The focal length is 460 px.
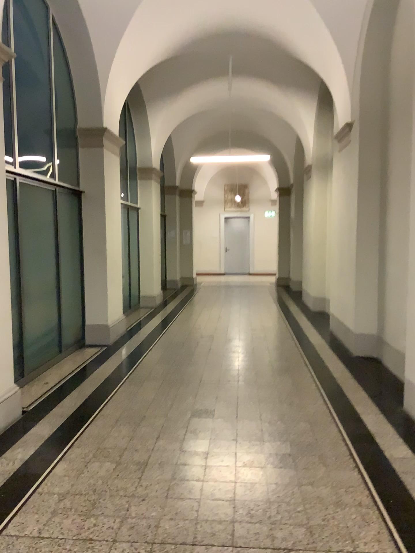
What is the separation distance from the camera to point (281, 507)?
2.59 m

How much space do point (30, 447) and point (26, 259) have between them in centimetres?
209

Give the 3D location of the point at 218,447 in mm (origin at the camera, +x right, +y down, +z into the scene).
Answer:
(84, 1272, 3309)

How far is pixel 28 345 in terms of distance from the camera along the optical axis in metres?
4.77

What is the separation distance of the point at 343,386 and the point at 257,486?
1976mm

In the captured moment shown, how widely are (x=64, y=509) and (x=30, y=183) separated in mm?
3421

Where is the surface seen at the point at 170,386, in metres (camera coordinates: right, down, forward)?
(-0.36, 1.18, 4.65)

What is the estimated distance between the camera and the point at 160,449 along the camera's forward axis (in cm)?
329

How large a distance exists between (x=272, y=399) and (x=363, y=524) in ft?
6.02

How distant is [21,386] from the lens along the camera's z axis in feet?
13.7

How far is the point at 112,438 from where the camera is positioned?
346 centimetres

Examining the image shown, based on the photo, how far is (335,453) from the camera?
319cm

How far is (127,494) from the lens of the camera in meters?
2.72

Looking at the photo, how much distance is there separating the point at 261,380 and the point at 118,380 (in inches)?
59.2

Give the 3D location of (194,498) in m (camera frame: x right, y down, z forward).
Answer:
(-0.07, 1.33, 2.68)

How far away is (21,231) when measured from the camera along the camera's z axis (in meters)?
4.68

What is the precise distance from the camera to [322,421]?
373 cm
